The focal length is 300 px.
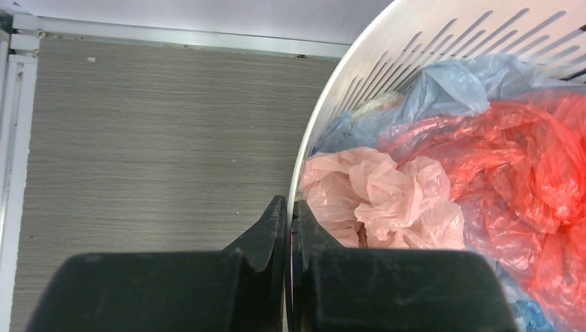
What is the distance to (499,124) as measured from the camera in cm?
22.8

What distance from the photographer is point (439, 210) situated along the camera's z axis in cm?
18.1

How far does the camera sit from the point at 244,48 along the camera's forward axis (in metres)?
0.43

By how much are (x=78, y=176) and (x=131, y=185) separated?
0.234ft

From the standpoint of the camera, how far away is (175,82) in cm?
41.7

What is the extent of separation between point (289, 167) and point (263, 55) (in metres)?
0.17

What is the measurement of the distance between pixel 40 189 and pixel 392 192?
0.45 m

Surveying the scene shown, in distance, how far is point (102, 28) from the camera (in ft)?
1.37

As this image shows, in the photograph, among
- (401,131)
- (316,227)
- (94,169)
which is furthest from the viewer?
(94,169)

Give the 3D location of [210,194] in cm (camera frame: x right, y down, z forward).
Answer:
(-11.4, 3.6, 41.2)

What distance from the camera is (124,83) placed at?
1.349 feet

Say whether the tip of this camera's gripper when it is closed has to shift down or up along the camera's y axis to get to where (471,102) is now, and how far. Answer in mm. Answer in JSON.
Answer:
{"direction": "up", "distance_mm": 67}

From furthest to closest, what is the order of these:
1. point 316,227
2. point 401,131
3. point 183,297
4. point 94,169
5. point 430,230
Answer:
point 94,169 → point 401,131 → point 430,230 → point 316,227 → point 183,297

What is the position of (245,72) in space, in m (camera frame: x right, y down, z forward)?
(-0.067, -0.136, 0.427)

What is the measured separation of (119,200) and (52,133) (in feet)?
0.42

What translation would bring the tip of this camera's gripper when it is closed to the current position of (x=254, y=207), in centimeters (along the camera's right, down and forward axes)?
(-5.1, 3.8, 26.7)

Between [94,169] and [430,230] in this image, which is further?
[94,169]

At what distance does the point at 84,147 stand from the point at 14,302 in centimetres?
21.6

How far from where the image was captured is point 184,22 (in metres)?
0.41

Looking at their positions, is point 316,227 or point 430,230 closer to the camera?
point 316,227

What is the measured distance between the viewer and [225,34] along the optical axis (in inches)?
16.85

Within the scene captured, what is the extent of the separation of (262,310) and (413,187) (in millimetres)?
143

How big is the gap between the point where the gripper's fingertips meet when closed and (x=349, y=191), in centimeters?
5.2

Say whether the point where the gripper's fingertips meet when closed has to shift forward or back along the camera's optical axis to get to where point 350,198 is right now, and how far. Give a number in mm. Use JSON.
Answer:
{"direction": "forward", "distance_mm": 36}

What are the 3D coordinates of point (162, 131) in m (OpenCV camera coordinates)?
(-0.180, -0.051, 0.412)

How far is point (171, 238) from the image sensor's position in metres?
0.40

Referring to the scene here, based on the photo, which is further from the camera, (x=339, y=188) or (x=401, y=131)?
(x=401, y=131)
